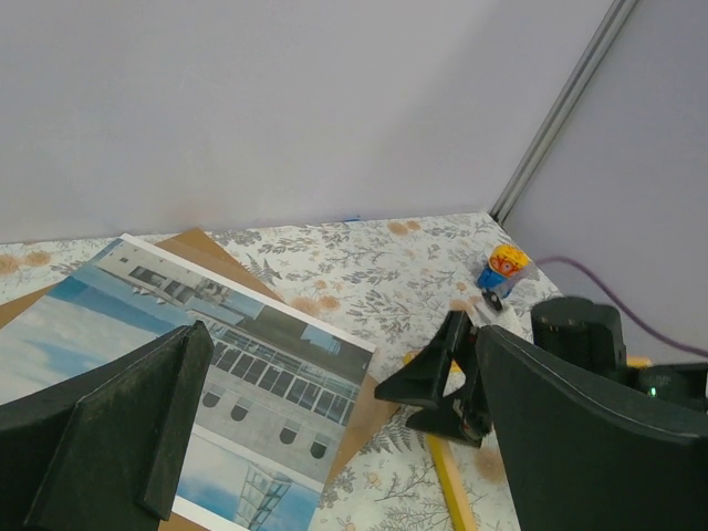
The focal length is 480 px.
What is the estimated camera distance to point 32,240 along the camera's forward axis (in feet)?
2.035

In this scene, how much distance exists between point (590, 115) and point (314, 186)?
0.526 metres

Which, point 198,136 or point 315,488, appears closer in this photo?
point 315,488

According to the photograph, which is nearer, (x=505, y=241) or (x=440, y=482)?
(x=440, y=482)

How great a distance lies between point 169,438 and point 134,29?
524mm

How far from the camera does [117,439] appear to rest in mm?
91

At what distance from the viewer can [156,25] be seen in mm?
513

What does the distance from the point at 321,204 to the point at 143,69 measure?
0.350 metres

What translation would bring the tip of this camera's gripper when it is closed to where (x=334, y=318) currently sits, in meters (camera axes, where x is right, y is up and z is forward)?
(-0.024, -0.055, 0.528)

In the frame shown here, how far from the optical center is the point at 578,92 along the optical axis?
2.866 ft

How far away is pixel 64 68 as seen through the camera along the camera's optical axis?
50.1cm

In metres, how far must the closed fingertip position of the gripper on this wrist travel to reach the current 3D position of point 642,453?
0.094

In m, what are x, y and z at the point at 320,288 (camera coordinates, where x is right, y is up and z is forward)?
(-0.051, -0.034, 0.713)

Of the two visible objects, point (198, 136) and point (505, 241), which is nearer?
point (198, 136)

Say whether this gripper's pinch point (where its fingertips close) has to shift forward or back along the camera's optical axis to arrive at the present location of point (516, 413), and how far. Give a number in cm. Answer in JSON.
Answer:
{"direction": "back", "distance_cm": 3.2}

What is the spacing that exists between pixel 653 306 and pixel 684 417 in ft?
2.870

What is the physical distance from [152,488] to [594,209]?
935mm

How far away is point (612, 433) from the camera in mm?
75

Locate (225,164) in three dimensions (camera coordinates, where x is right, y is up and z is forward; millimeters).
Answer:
(-183, 143, 673)

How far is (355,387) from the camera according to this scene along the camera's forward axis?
594mm

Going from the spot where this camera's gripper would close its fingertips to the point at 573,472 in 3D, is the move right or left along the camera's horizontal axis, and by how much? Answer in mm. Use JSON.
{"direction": "right", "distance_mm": 45}

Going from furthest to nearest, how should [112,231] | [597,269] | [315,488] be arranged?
[597,269] > [112,231] > [315,488]

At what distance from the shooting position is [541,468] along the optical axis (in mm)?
102

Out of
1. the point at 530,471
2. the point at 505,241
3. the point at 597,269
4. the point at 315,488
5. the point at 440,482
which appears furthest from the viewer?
the point at 505,241

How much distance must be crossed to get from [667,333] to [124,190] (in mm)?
880

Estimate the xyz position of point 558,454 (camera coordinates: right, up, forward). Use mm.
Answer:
(40, -37, 93)

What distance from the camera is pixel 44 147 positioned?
1.793 ft
